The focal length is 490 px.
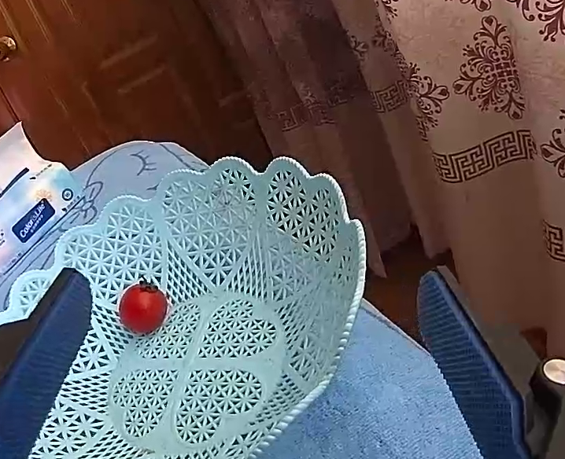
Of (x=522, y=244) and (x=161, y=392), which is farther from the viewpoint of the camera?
(x=522, y=244)

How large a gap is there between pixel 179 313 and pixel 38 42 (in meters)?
1.20

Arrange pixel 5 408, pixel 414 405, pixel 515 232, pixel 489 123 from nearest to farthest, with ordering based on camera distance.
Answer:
pixel 5 408 < pixel 414 405 < pixel 489 123 < pixel 515 232

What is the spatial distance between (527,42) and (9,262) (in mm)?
516

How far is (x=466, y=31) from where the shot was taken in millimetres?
539

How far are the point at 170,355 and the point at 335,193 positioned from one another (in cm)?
12.7

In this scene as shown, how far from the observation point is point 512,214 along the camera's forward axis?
2.240 ft

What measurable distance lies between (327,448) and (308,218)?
114mm

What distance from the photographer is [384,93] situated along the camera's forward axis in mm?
907

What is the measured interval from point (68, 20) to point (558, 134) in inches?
48.55

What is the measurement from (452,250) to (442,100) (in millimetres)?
266

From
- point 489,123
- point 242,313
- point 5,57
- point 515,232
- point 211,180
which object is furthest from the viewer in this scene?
point 5,57

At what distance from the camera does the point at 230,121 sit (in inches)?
54.35

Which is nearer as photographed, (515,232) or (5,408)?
(5,408)

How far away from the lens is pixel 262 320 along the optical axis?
25.4cm

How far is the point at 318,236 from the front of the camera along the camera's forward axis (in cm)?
23.8

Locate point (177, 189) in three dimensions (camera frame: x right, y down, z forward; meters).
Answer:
(-0.066, -0.024, 0.298)

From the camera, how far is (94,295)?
29.0 cm

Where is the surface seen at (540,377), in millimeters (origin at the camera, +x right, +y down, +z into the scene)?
(44, 27, 73)

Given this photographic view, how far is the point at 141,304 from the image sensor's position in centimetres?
26.7

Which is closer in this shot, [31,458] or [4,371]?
[4,371]

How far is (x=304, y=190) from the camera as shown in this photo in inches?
9.76

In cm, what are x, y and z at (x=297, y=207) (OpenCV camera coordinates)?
(0.8, -1.1, 25.5)
